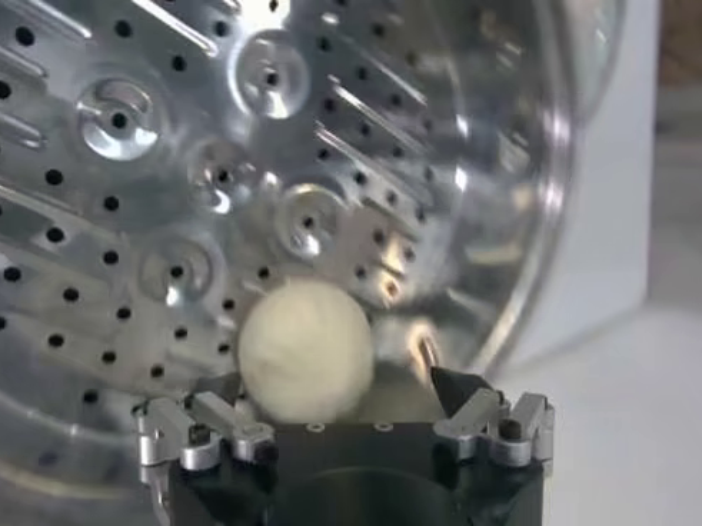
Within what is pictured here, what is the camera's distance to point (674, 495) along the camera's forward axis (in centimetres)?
40.0

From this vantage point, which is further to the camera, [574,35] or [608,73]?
[608,73]

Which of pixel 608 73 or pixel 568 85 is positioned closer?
pixel 568 85

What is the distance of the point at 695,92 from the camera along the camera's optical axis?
126.0cm

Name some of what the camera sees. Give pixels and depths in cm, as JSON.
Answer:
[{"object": "bun", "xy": [305, 358], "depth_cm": 25.1}]

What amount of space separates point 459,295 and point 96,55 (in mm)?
217

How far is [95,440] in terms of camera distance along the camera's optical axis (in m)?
0.222

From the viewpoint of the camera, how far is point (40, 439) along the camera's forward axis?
20.0 centimetres

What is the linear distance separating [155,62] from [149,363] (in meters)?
0.143

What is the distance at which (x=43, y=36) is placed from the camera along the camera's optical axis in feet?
0.586

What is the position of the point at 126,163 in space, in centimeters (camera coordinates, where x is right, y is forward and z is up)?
(-10.0, 20.5, 4.4)

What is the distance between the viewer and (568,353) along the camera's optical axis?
58.7 centimetres

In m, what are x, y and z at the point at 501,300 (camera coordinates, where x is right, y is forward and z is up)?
(0.080, 0.261, -0.020)

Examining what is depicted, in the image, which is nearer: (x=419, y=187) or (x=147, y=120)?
(x=147, y=120)

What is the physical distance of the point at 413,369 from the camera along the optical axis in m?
0.282

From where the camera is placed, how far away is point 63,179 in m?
0.195

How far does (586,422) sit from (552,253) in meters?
0.314

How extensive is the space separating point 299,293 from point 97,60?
137 mm
